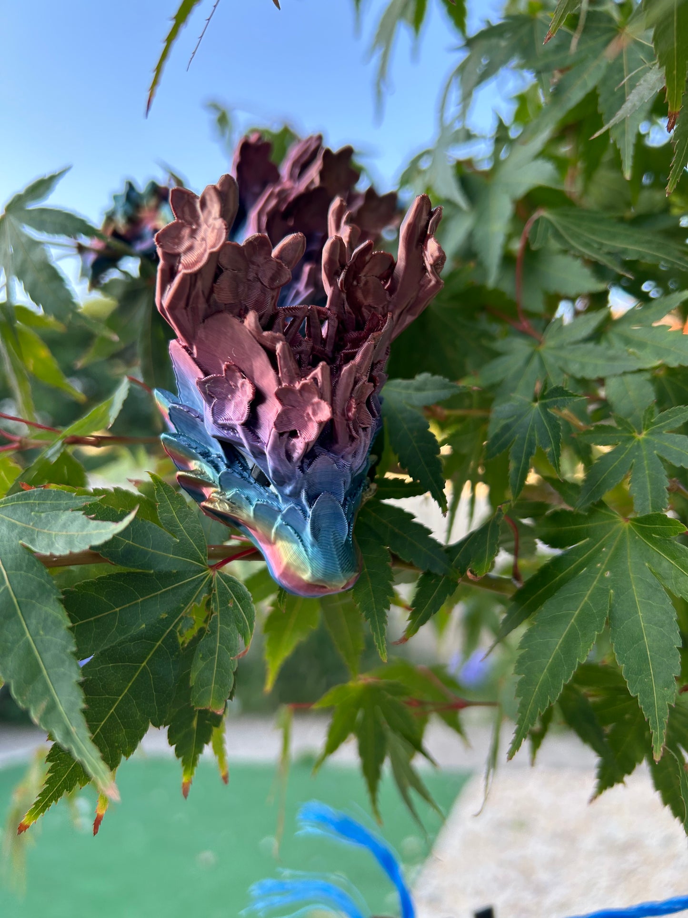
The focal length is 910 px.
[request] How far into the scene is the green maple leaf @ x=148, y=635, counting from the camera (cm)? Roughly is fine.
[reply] 14
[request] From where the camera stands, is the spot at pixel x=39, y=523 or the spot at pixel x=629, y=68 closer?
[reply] spot at pixel x=39, y=523
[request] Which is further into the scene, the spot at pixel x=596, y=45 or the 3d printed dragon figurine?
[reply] spot at pixel x=596, y=45
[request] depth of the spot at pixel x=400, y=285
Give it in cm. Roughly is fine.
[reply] 13
